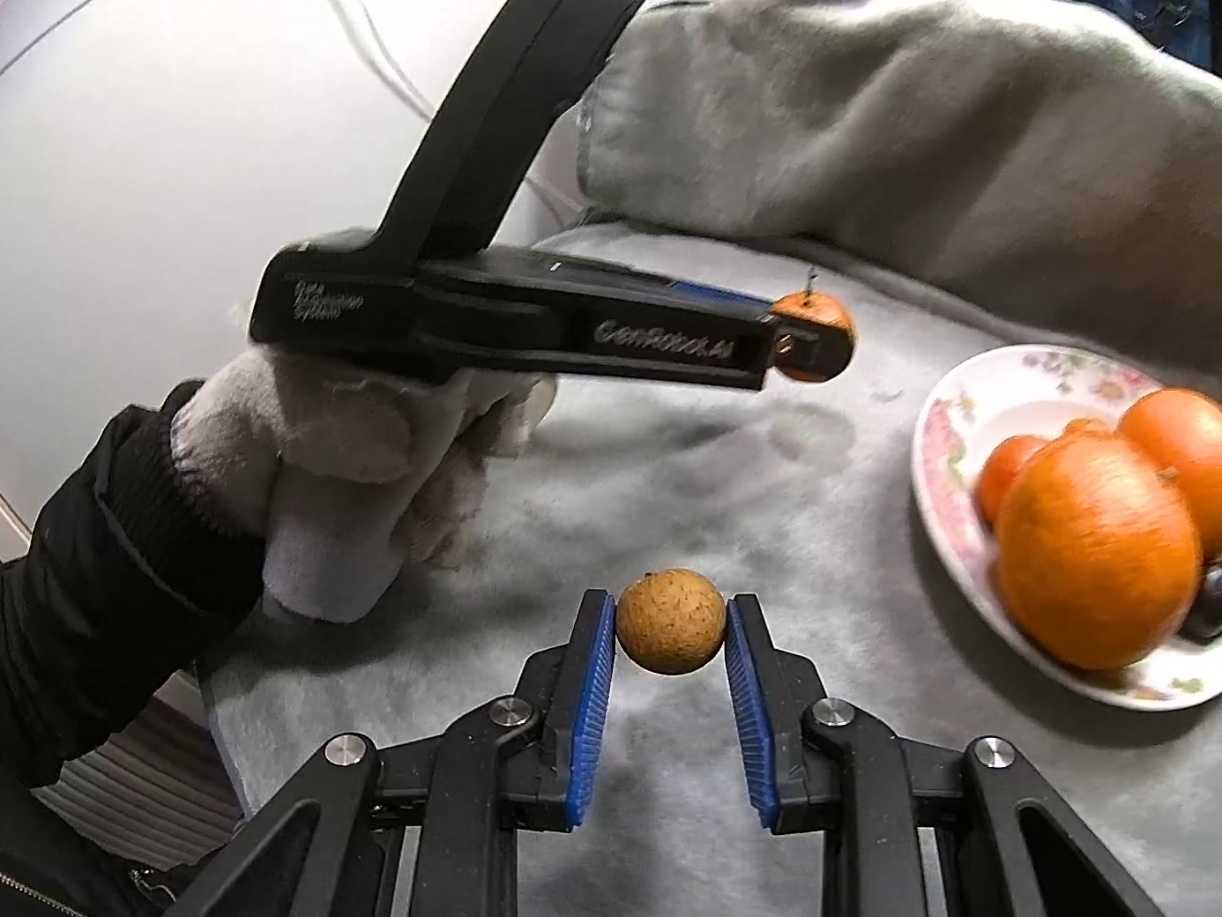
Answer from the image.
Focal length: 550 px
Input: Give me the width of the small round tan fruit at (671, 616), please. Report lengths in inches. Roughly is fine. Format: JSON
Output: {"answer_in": 1}
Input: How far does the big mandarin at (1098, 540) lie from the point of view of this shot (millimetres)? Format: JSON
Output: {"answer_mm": 99}
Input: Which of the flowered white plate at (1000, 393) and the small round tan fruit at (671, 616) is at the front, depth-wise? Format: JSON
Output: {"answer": "small round tan fruit"}
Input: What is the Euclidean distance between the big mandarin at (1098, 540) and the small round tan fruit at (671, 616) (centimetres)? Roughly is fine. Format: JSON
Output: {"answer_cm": 10}
